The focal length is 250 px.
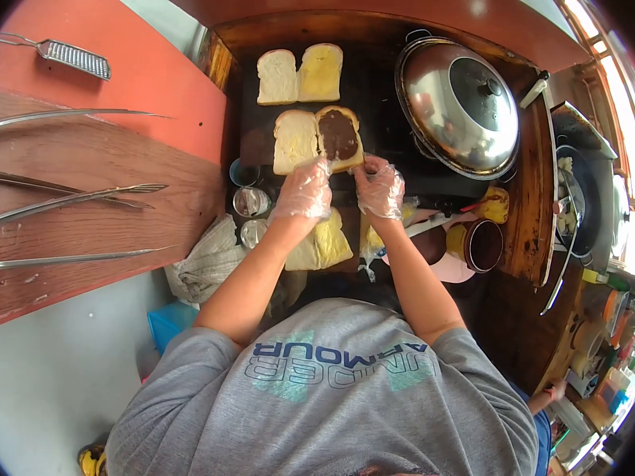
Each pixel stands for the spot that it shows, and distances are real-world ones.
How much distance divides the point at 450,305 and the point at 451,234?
288 mm

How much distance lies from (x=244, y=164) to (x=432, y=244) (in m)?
0.516

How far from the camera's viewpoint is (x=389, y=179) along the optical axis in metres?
0.415

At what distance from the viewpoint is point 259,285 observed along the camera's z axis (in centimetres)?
35.4

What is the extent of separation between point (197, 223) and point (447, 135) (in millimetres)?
540

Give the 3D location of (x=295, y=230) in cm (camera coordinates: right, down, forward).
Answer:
(-3.2, -1.1, 35.4)

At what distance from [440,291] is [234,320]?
34.2cm

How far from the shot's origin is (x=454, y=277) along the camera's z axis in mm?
637

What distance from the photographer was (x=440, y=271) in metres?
0.626

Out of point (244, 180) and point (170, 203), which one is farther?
point (244, 180)

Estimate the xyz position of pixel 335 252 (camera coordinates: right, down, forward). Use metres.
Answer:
(0.048, 0.038, 0.644)

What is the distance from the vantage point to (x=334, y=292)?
0.584 metres

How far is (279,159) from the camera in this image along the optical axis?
1.579 ft

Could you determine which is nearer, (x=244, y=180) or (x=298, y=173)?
(x=298, y=173)

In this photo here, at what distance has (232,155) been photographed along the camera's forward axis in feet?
1.904

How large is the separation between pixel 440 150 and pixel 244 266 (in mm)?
398

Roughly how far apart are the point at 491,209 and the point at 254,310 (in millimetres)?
681

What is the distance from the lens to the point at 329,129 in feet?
1.559

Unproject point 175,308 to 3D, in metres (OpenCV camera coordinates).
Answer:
(-0.344, 0.171, 0.505)

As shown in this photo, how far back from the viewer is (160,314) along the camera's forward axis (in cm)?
47.1
